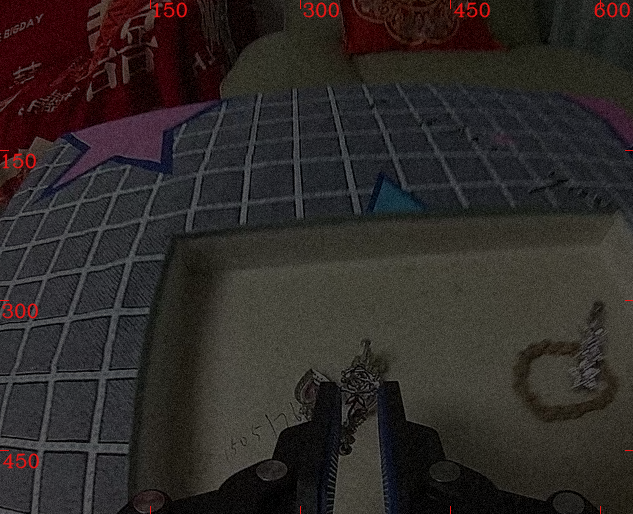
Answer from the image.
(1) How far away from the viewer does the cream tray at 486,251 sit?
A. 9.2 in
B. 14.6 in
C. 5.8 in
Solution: A
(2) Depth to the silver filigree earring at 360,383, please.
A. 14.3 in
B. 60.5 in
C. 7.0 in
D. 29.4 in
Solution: C
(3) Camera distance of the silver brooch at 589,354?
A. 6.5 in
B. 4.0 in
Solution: A
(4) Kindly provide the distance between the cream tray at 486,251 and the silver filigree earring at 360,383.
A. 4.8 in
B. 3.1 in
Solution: A
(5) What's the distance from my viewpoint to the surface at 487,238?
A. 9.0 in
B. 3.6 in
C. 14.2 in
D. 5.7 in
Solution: A
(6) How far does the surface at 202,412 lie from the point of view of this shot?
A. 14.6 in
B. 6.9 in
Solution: B
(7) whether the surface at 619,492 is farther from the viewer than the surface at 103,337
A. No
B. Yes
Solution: A
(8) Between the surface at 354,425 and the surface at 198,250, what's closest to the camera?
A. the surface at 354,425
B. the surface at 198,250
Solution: A
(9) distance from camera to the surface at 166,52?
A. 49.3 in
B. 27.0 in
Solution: B
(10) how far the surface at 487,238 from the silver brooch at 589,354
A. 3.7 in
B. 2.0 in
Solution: A
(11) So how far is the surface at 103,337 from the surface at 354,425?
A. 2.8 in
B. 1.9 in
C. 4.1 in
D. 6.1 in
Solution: D
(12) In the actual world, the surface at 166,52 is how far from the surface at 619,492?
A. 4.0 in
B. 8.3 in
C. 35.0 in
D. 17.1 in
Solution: C
